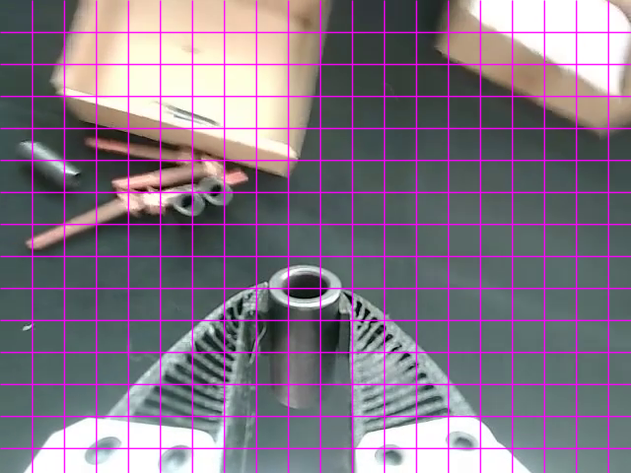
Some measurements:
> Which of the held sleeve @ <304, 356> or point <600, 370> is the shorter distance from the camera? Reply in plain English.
The held sleeve @ <304, 356>, I think.
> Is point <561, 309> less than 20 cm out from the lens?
No.
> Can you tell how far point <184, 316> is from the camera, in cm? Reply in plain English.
It's roughly 31.7 cm from the lens.
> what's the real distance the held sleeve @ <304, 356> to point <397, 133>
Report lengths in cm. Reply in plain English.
Around 31.4 cm.
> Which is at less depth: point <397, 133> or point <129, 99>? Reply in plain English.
The closer one is point <129, 99>.
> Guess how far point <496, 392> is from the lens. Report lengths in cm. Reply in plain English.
About 36.0 cm from the camera.
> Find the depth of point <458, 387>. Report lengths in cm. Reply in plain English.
35.4 cm.
